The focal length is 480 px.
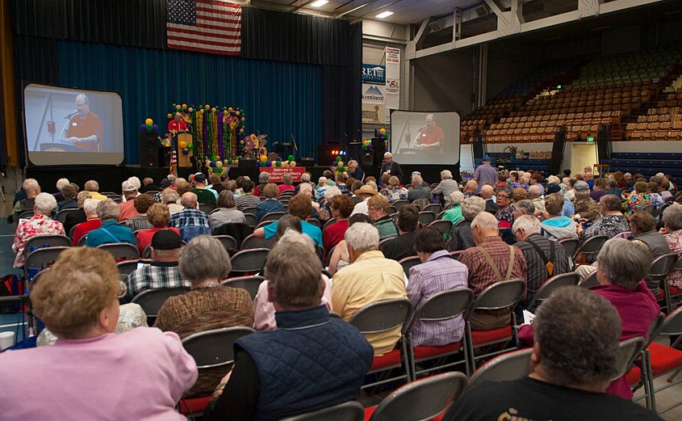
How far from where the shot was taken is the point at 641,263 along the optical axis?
7.29 ft

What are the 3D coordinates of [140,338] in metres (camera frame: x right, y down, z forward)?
(-0.58, 0.37, 1.38)

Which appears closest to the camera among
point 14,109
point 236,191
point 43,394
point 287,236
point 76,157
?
point 43,394

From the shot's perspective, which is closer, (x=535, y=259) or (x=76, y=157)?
(x=535, y=259)

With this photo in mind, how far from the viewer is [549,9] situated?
1836 centimetres

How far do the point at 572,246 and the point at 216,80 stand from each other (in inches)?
566

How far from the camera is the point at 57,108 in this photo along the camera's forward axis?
10.8 metres

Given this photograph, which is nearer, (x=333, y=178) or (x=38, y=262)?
(x=38, y=262)

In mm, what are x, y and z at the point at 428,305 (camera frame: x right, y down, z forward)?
(494, 530, 2722)

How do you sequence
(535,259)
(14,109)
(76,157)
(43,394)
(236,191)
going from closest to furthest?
(43,394)
(535,259)
(236,191)
(76,157)
(14,109)

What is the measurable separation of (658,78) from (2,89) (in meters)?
22.3

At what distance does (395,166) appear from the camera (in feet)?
38.8

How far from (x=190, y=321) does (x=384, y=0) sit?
17383 millimetres

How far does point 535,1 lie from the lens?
17588 mm

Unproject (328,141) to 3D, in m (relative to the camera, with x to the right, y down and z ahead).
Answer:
(-0.44, -2.48, 17.51)

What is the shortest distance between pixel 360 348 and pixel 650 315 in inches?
60.9

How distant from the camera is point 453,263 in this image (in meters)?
3.03

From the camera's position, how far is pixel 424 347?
2964 millimetres

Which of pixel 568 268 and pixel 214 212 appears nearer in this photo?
pixel 568 268

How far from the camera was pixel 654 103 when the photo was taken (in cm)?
1761

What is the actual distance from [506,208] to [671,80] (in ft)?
56.9

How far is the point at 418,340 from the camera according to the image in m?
2.94

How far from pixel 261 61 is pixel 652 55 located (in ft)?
53.4
